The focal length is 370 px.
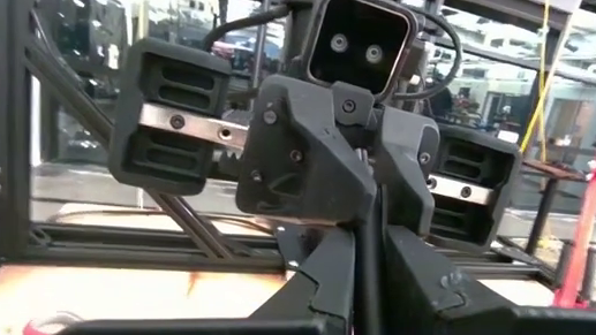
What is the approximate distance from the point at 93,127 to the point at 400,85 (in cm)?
33.2

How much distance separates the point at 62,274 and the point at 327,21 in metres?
0.403

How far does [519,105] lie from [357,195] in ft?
12.145

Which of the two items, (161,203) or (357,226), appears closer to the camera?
(357,226)

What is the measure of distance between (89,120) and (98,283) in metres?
0.173

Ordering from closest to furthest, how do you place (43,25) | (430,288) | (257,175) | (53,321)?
(430,288), (257,175), (53,321), (43,25)

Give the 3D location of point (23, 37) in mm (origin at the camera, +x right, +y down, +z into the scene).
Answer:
(-253, -121, 370)

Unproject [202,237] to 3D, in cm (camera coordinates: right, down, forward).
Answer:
(-11.3, 8.5, 45.7)

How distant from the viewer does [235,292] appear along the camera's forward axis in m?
0.440

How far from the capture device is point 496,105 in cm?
319.8

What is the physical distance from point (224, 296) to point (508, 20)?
3532 mm

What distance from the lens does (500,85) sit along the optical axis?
317.5 cm

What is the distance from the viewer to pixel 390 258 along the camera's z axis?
8.4 cm

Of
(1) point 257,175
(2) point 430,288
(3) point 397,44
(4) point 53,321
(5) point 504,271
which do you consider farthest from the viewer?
(5) point 504,271

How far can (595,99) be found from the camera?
3209 mm

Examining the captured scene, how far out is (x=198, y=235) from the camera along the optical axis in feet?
1.499

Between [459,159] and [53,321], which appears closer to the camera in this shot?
[459,159]

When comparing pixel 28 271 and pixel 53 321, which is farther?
pixel 28 271

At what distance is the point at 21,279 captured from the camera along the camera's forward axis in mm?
401

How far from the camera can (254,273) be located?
48.6 cm

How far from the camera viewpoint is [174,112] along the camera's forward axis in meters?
0.178

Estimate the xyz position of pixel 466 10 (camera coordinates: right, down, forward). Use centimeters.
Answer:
(141.2, -131.5, 302.7)

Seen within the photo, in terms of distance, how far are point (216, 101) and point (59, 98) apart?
290 millimetres
